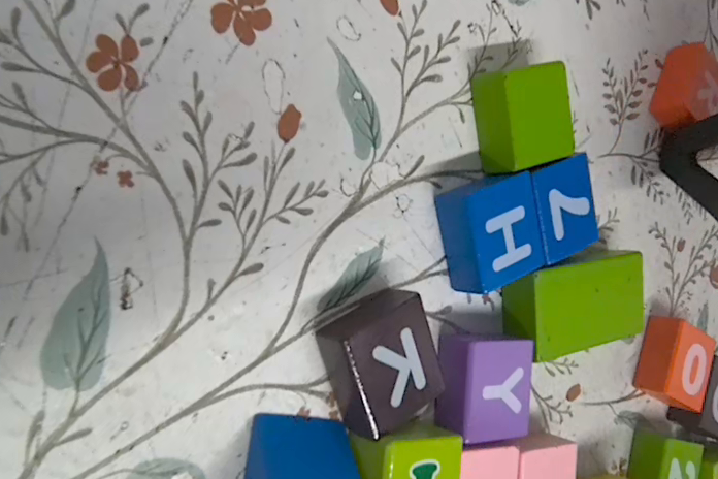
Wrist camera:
Confirm or deny: the green block @ [574, 308] is wider than 2 inches.
No
Please tell me the depth of the green block @ [574, 308] as seen from the camera. Measure in inches.
9.5
